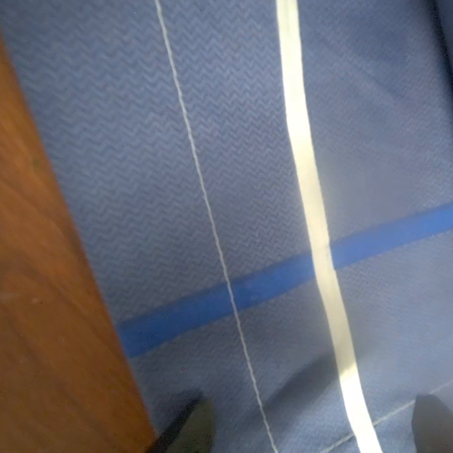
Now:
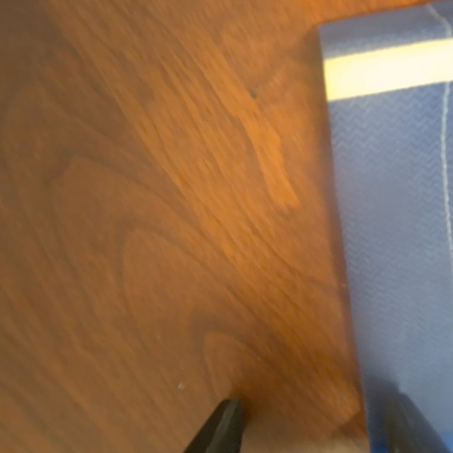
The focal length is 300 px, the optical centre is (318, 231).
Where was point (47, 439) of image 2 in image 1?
out of view
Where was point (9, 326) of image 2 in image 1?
out of view
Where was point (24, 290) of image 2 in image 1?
out of view
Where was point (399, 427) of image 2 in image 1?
on the gripper
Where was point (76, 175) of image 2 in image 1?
out of view
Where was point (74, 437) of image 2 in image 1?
out of view
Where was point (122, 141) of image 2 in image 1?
out of view
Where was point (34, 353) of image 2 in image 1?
out of view
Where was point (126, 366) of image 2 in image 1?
out of view
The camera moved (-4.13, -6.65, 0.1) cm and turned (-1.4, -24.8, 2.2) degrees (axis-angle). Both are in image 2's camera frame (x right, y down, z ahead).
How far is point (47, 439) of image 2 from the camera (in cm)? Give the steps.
Same point in image 1: out of view, so can't triangulate
Depth by eye ≈ 10.0 cm
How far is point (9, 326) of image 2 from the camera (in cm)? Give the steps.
Same point in image 1: out of view, so can't triangulate
Depth by eye ≈ 9.7 cm
